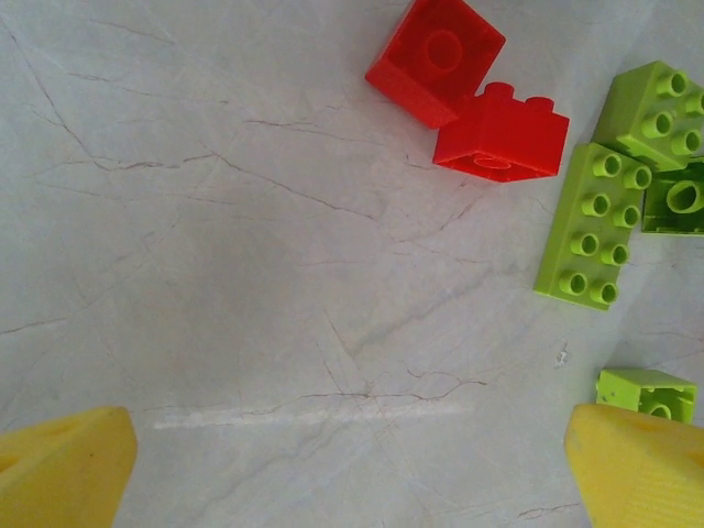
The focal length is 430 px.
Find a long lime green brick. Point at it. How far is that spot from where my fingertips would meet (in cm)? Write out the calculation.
Where the fingertips would meet: pixel (349, 428), depth ≈ 9.3 cm
Long lime green brick: pixel (590, 226), depth ≈ 17.2 cm
Forward = object depth - fingertip depth = 17.2 - 9.3 = 7.9 cm
Right of the fingertips ≈ 9.7 cm
Down from the fingertips ≈ -5.1 cm
Total distance = √(forward² + right² + down²) = √(7.9² + 9.7² + (-5.1)²) = 13.5 cm
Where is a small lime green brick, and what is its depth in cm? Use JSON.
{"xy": [647, 393], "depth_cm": 17.7}
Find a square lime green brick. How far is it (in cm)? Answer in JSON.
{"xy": [652, 111], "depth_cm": 16.1}
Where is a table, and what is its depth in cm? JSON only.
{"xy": [221, 276], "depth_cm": 14.7}
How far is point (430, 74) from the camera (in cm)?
13.6
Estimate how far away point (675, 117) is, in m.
0.16
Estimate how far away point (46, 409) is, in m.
0.14
